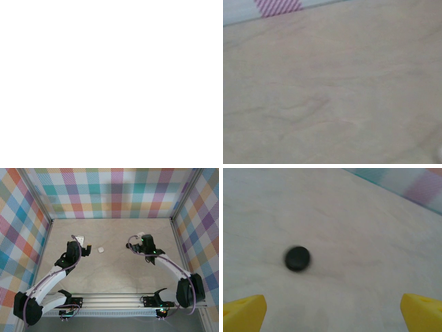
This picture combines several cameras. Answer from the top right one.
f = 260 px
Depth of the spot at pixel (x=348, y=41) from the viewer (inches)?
17.6 in
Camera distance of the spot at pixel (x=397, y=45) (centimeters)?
41.7 cm
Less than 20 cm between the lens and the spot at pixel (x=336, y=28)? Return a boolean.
false
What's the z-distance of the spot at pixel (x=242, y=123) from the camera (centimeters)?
37.5 cm
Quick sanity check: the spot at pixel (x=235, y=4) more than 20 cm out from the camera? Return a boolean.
true
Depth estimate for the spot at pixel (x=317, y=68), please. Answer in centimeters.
41.8 cm
